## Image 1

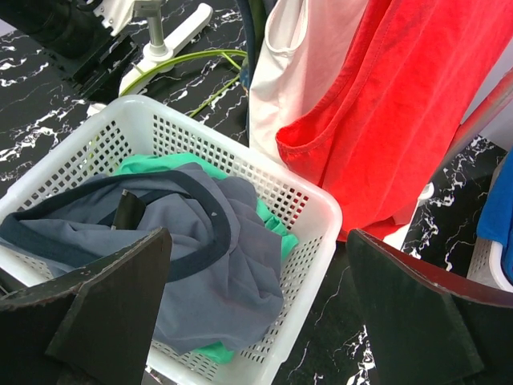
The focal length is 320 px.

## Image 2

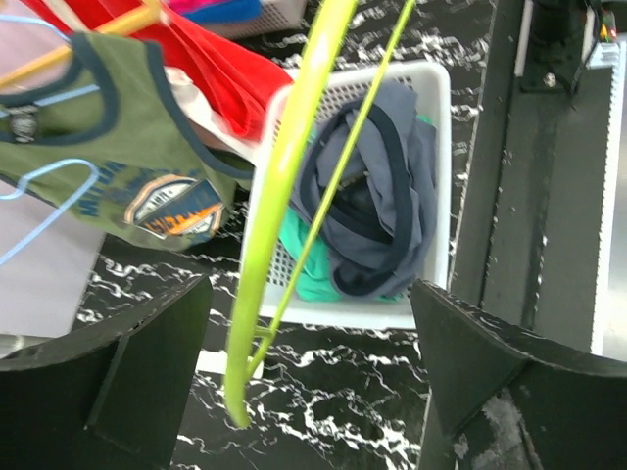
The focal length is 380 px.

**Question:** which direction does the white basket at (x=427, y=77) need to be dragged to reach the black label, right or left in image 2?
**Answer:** Left.

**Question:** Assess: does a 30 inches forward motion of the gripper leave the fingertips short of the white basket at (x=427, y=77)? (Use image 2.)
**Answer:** Nope.

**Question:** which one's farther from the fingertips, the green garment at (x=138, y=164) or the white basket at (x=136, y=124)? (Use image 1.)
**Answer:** The white basket.

